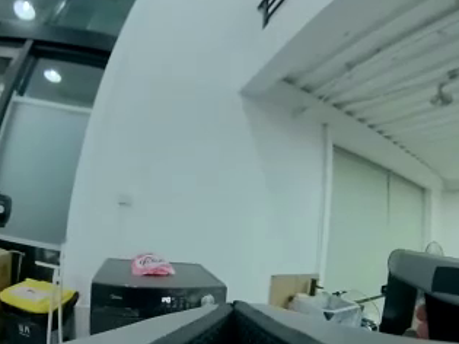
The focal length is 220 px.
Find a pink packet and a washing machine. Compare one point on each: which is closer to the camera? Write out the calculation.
Pink packet: pixel (150, 266), depth ≈ 106.1 cm
Washing machine: pixel (158, 293), depth ≈ 84.1 cm
Depths: 84.1 < 106.1
Closer: washing machine
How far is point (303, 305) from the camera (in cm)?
185.6
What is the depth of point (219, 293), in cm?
95.6
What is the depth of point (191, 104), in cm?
175.2
